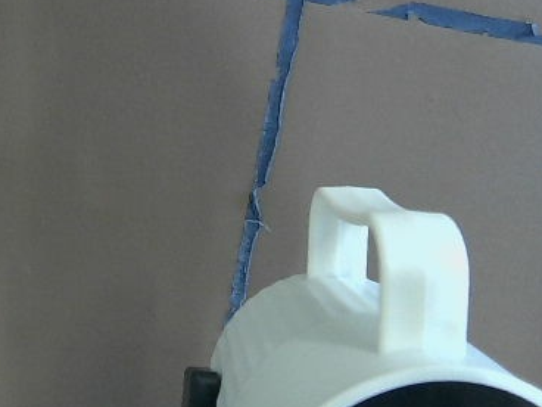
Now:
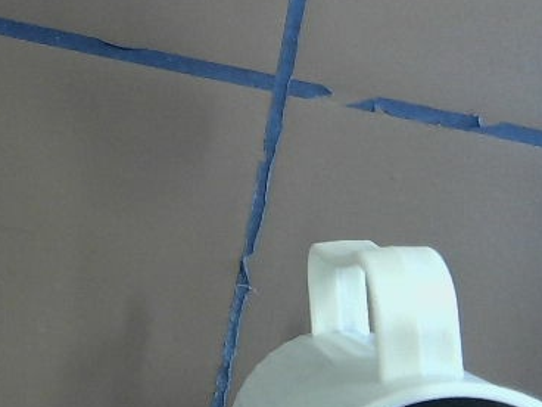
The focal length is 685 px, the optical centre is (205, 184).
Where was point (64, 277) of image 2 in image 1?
[52, 214]
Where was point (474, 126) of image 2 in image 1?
[527, 35]
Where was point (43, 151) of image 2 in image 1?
[24, 70]
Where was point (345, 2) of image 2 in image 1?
out of view
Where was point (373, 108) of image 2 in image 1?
[406, 15]
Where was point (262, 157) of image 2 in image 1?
[275, 74]
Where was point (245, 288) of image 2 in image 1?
[255, 224]
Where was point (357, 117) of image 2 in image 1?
[387, 26]
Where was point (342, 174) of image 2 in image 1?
[368, 94]
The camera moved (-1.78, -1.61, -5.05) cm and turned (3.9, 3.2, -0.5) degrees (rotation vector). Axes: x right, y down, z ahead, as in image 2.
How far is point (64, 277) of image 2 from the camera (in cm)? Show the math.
Same point in image 1: (52, 214)
Lens distortion: small
With the camera's turn undone = (52, 214) rotated by (-3.9, -3.2, 0.5) degrees = (10, 260)
Disparity in x = 10 - 64 = -54 px
Pixels from centre = 10 - 205 = -195 px
Depth = (focal length · move right - pixels from centre · move ahead) / disparity = (685 · (-1.78) - (-195) · (-5.05)) / (-54) = (-1219.3 - 984.75) / (-54) = -2204.05 / (-54) = 40.8 cm
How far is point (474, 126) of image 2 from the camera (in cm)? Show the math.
Same point in image 1: (527, 35)
Lens distortion: small
With the camera's turn undone = (527, 35) rotated by (-3.9, -3.2, 0.5) degrees = (479, 89)
Disparity in y = 89 - 126 = -37 px
Pixels from centre = 89 - 184 = -95 px
Depth = (focal length · move down - pixels from centre · move ahead) / disparity = (685 · (-1.61) - (-95) · (-5.05)) / (-37) = (-1102.85 - 479.75) / (-37) = -1582.6 / (-37) = 42.8 cm
